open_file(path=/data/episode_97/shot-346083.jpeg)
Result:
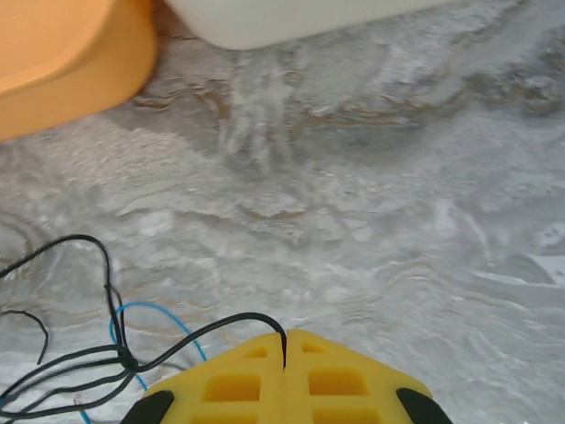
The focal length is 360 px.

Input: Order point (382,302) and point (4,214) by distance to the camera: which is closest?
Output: point (382,302)
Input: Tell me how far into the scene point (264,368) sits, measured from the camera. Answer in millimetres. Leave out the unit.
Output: 72
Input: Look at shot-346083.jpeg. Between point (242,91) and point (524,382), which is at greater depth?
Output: point (242,91)
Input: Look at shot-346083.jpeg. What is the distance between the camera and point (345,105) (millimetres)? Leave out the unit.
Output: 216
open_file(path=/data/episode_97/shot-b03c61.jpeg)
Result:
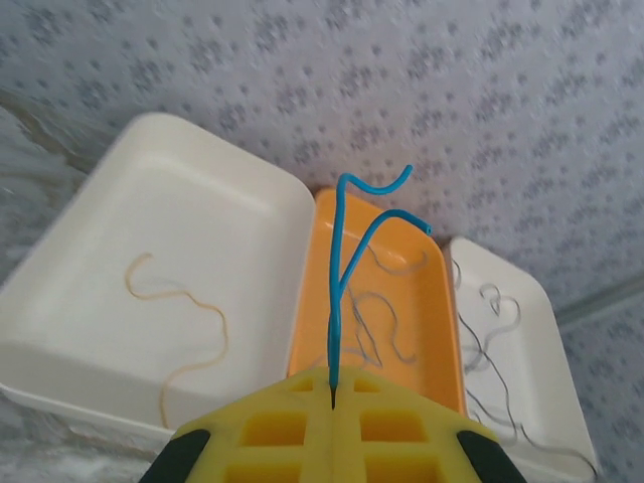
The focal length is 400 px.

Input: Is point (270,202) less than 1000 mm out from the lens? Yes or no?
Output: Yes
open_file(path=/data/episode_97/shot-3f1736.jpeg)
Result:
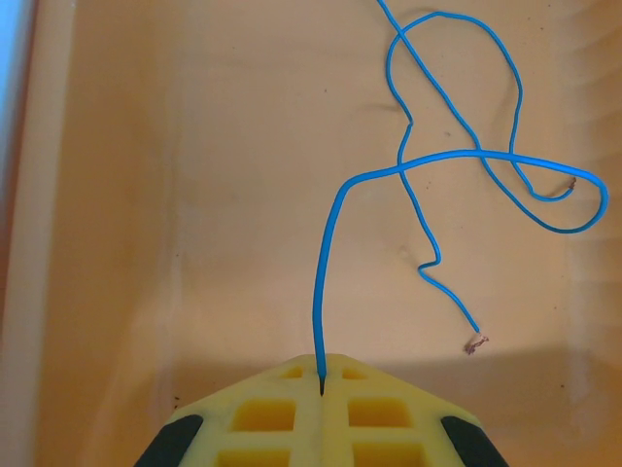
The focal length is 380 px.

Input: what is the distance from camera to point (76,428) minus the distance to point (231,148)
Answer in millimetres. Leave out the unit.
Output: -69
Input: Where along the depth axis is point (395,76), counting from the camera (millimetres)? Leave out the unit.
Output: 184
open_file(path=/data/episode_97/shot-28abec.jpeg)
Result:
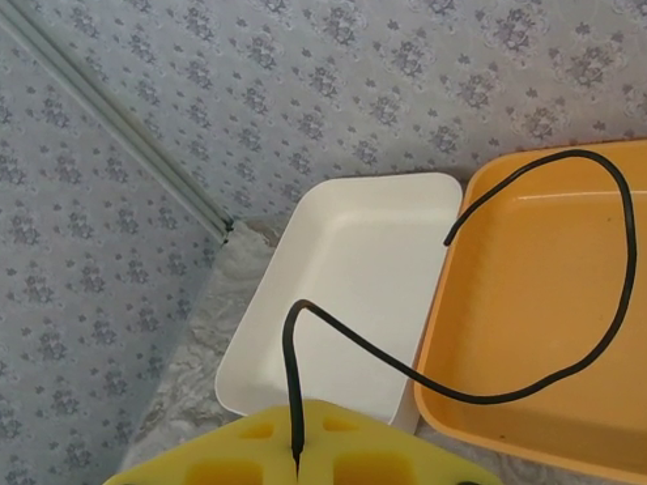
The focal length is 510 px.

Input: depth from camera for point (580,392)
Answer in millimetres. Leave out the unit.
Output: 506
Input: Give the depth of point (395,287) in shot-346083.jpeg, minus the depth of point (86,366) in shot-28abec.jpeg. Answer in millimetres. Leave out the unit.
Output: -570
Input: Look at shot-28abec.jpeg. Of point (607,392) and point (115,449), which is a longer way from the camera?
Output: point (115,449)
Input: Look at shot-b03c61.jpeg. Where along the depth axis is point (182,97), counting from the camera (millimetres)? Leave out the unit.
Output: 520
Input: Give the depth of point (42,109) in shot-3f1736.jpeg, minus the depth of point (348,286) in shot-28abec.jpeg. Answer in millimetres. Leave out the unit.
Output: -653
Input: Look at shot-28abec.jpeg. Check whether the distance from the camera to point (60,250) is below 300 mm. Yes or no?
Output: No
